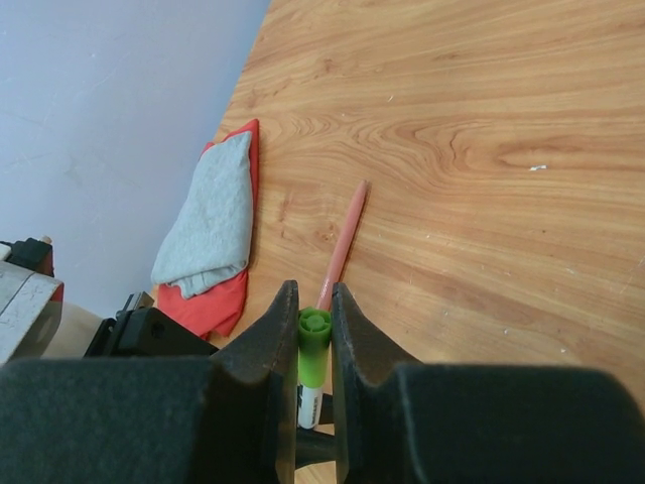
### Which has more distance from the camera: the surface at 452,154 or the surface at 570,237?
The surface at 452,154.

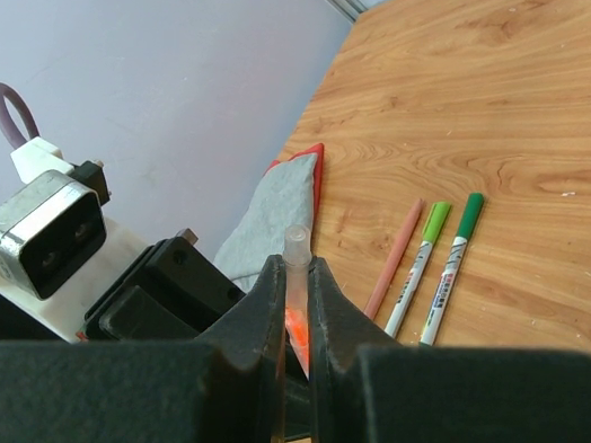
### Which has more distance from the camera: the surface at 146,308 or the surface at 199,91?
The surface at 199,91.

